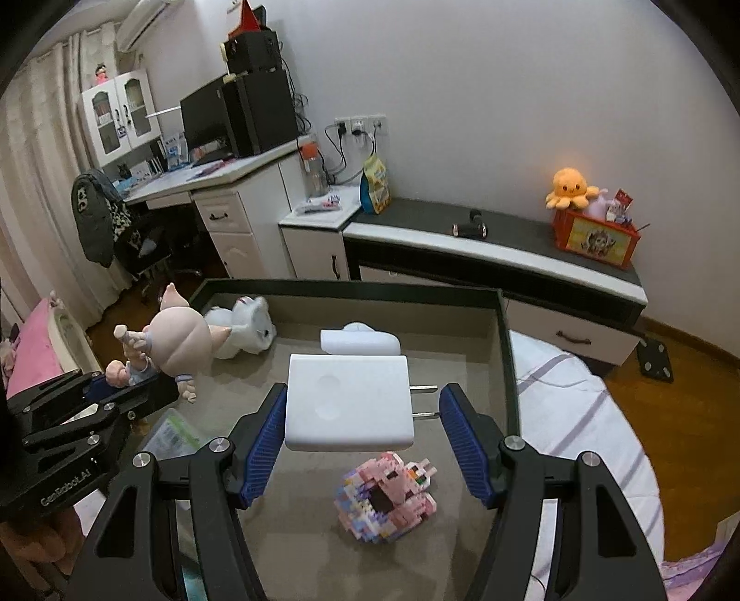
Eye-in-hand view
[request] From the camera, how far is the white plug adapter seen at (347, 402) in inches? Answer in JSON.
[reply] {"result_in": 4.1}
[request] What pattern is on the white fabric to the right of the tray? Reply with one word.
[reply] Striped
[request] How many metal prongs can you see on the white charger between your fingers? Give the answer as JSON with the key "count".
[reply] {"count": 2}
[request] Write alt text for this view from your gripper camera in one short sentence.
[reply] A gripper holds a white plug charger above a tray of small objects in a bedroom with a desk and cabinets.
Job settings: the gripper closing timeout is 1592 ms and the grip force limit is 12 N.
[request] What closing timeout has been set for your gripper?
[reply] 1592 ms
